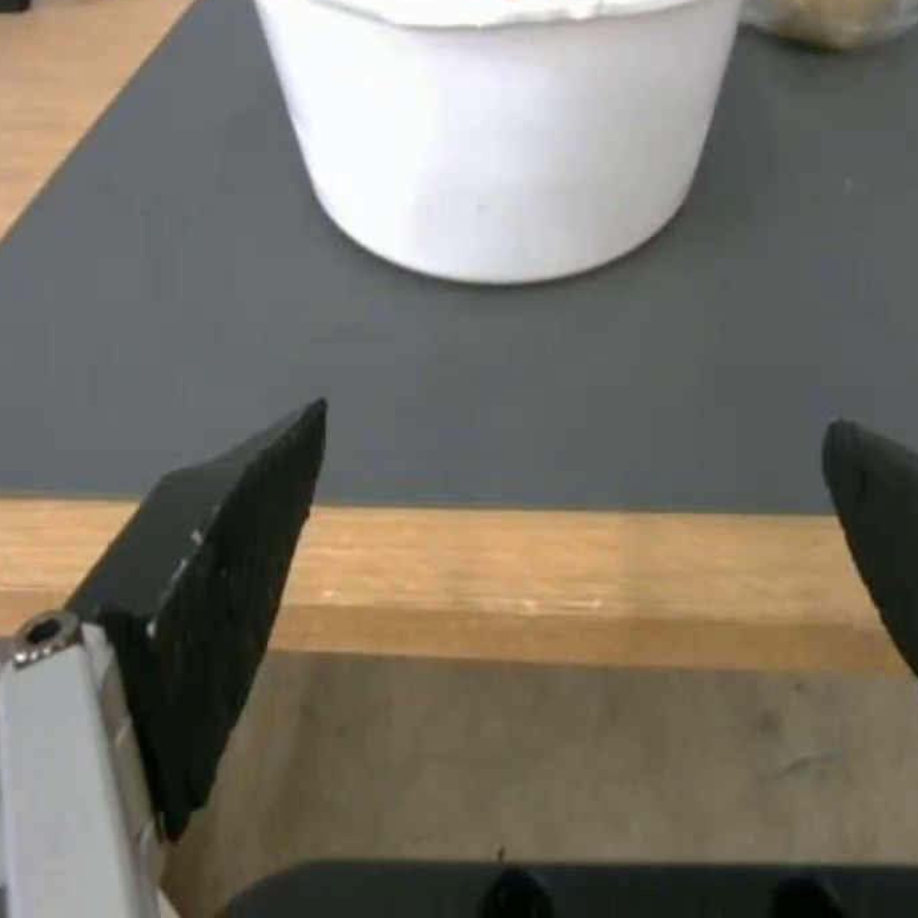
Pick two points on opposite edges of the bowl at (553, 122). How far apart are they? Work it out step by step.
Actual span ≈ 16.2 cm
Edge pixels: (292, 122), (711, 122)
Span in pixels = 711 - 292 = 419 px
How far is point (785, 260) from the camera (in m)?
0.276
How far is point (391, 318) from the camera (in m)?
0.246
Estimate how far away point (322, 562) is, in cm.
18.7
